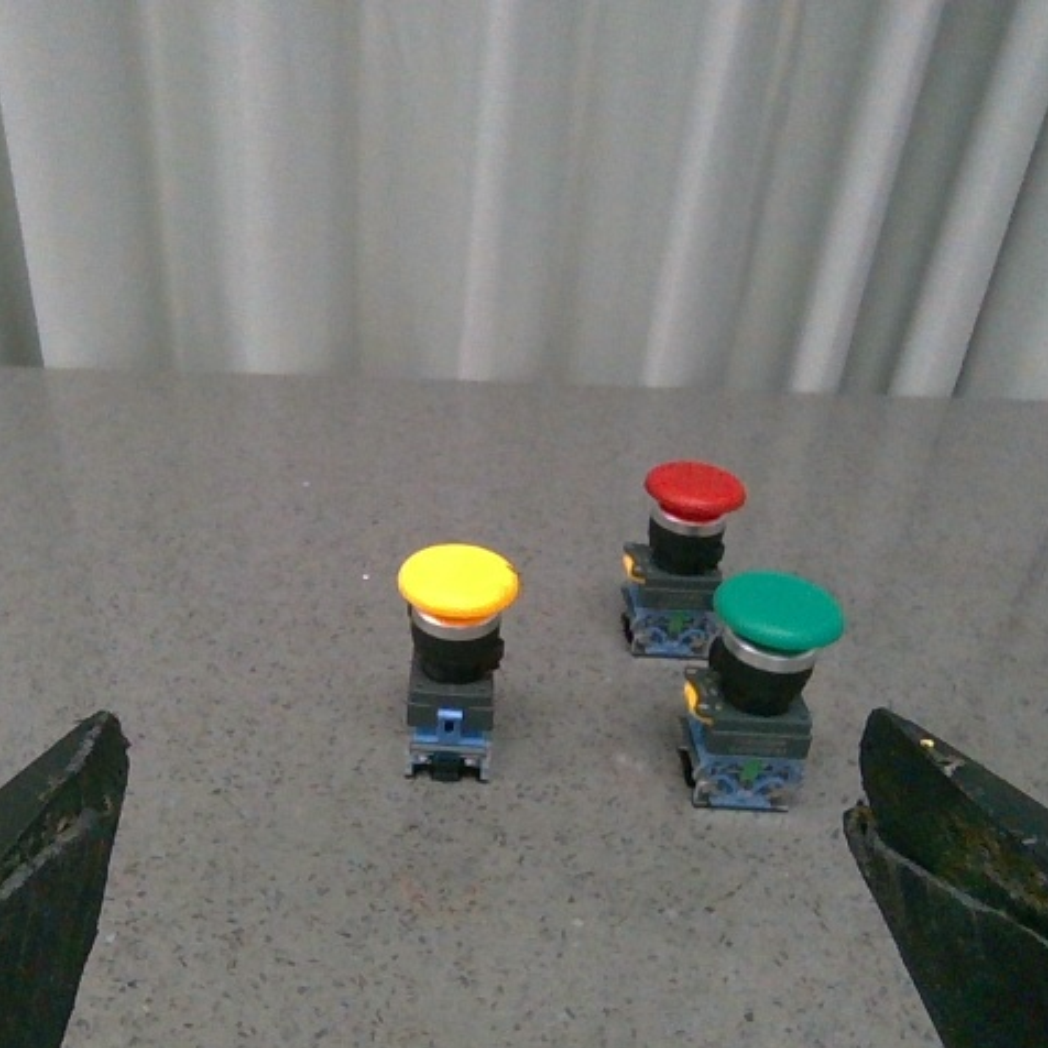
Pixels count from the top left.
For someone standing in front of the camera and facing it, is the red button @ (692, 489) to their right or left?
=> Left.
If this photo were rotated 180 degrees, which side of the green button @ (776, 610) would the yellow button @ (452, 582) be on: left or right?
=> Right.
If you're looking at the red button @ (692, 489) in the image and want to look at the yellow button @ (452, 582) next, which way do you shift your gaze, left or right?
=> Left.
